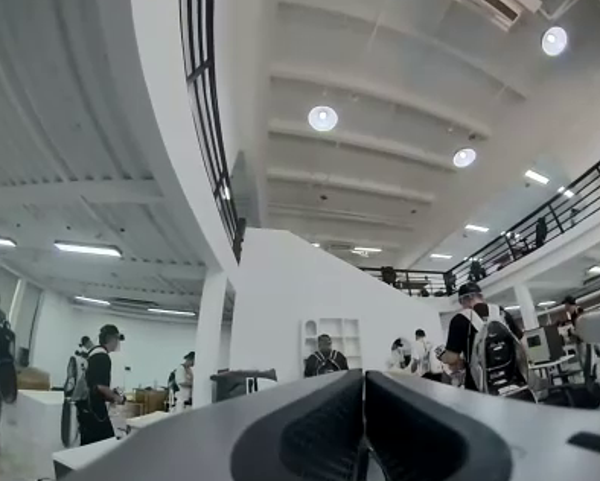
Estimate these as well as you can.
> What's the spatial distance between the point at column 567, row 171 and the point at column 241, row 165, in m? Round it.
7.95 meters.
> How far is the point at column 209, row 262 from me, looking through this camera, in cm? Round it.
315 centimeters.
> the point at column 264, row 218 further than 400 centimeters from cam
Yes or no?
Yes.
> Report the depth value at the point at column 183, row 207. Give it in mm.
2097 millimeters.
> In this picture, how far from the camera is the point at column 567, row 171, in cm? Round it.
305 centimeters.
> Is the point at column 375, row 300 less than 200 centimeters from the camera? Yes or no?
No.
